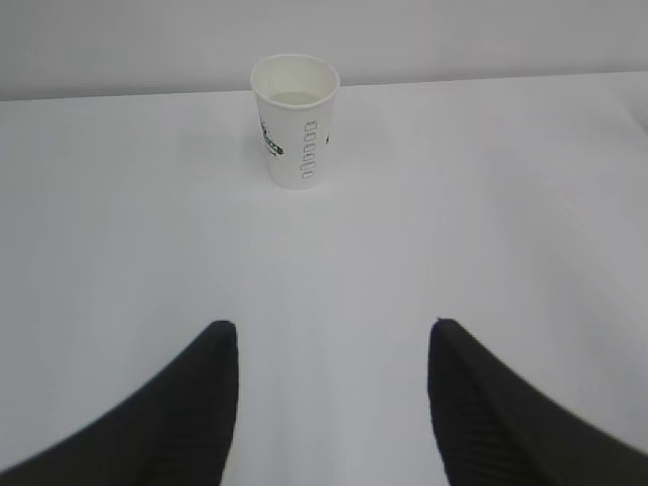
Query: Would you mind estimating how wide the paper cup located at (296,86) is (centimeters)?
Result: 6.6 cm
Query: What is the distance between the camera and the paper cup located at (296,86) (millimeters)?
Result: 512 mm
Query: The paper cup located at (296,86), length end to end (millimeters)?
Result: 133 mm
